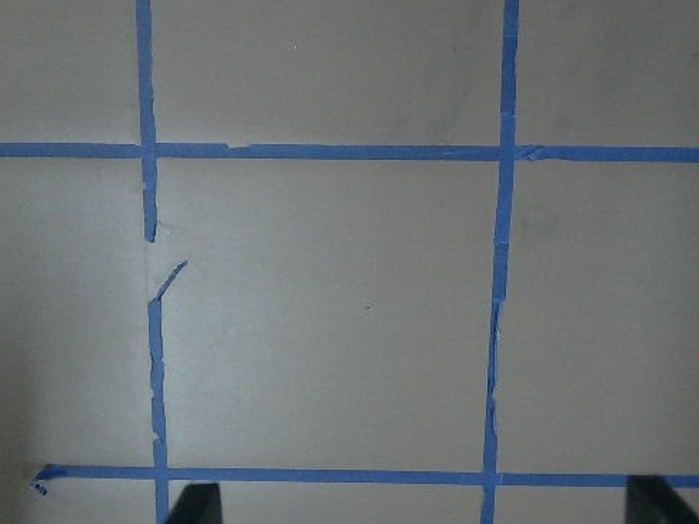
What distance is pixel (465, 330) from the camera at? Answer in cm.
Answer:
47.5 cm
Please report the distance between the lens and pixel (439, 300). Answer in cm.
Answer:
47.2 cm
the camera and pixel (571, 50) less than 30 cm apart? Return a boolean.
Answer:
false
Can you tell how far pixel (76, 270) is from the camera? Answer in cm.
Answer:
48.2 cm
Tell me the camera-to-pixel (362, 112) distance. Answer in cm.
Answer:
44.9 cm
